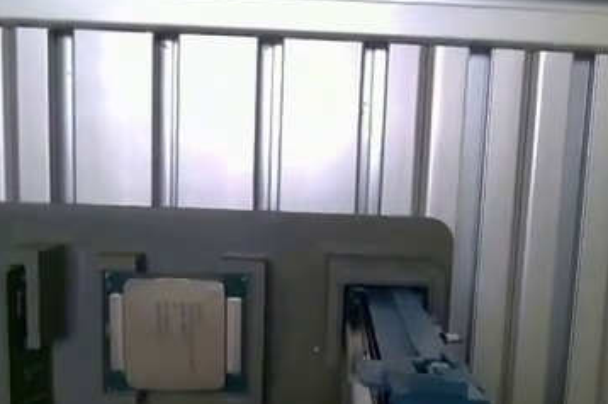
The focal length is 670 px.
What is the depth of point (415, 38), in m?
0.25
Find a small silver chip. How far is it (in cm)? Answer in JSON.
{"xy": [172, 328], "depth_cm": 24.1}
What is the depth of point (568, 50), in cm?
25.2
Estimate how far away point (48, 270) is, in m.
0.24
